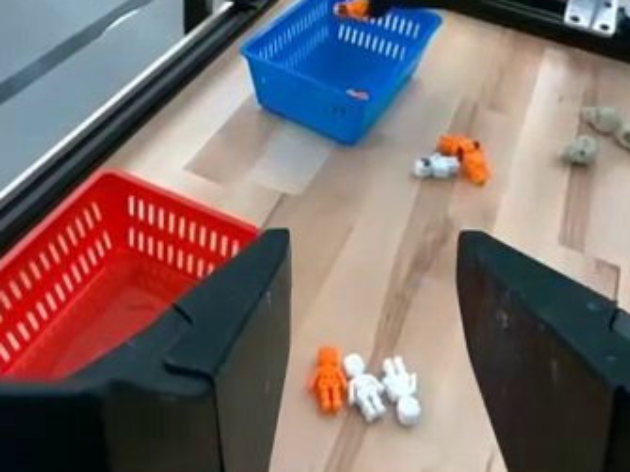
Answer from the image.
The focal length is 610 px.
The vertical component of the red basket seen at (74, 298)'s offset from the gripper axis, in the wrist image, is 144 millimetres down.
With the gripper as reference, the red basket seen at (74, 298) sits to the left.
